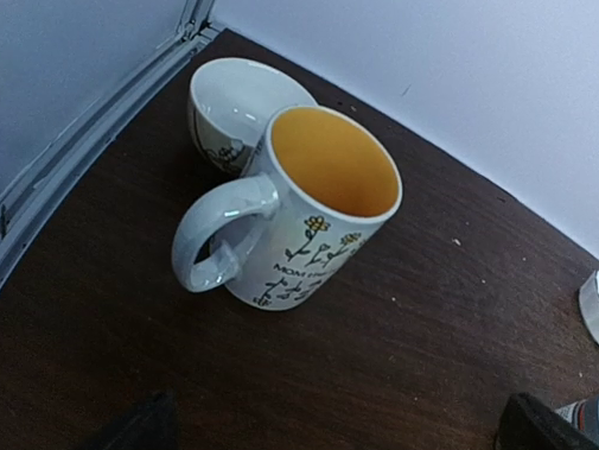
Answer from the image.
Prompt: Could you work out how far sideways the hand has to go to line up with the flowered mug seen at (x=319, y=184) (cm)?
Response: left 1.5 centimetres

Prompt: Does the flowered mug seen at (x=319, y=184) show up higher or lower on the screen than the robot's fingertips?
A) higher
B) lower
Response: A) higher

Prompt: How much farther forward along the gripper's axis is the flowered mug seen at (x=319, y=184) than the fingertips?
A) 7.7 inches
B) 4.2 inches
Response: A) 7.7 inches

